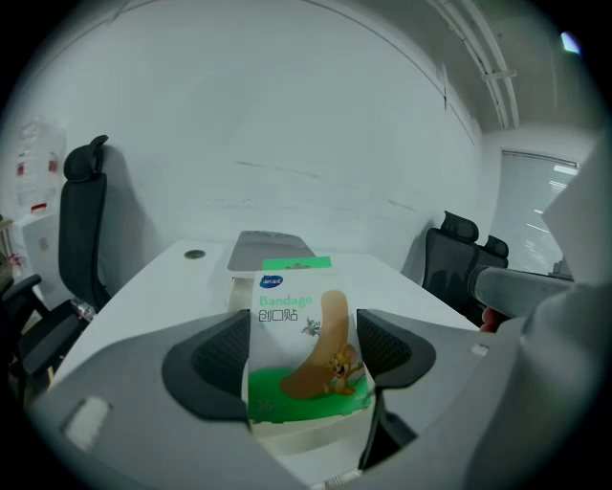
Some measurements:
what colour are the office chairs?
The office chairs are black.
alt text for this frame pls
Fisheye wrist-camera view of a gripper at a bandage box over a white table, with office chairs on either side.
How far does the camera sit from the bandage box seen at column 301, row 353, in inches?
The camera is separated from the bandage box seen at column 301, row 353 by 2.9 in.
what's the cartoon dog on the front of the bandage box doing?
It's not a dog, the large cartoon character at the front is a brown mouse.
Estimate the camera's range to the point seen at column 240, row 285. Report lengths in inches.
The camera is separated from the point seen at column 240, row 285 by 9.5 in.
